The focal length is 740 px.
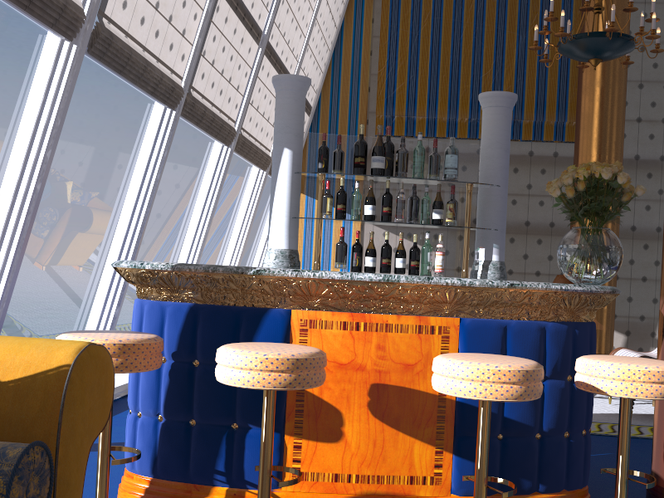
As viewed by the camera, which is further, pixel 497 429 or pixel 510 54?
pixel 510 54

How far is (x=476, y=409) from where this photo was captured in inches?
119

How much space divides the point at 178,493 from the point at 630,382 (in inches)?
72.7

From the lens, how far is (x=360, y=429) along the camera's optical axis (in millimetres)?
2996

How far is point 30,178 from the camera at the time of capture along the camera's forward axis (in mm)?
3817

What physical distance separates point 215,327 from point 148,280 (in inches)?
14.0

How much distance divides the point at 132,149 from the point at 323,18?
62.1 feet

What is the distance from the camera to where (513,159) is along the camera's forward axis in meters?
9.48

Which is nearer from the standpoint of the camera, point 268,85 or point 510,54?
point 268,85

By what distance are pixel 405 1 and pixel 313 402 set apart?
7.67 metres

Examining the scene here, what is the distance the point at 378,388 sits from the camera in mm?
3004

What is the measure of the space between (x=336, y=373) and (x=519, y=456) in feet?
2.82

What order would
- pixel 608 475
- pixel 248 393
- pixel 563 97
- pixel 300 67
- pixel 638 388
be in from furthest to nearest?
pixel 563 97 > pixel 300 67 > pixel 608 475 > pixel 248 393 > pixel 638 388

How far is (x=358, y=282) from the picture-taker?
2.95m

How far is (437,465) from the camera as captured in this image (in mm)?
3021

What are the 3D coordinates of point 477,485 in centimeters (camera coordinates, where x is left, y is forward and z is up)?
(-52, 258, -84)

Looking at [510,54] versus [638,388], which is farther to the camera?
[510,54]

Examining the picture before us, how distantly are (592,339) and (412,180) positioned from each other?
146 cm

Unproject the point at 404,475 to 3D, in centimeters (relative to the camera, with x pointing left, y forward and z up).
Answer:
(-30, 301, -93)

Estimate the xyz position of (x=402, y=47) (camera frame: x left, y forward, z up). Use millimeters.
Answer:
(-905, 9558, 2595)

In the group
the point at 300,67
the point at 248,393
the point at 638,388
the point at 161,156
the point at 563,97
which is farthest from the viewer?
the point at 563,97

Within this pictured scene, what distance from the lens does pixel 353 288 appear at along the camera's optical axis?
2.96 m

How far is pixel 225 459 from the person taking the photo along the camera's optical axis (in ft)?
9.86
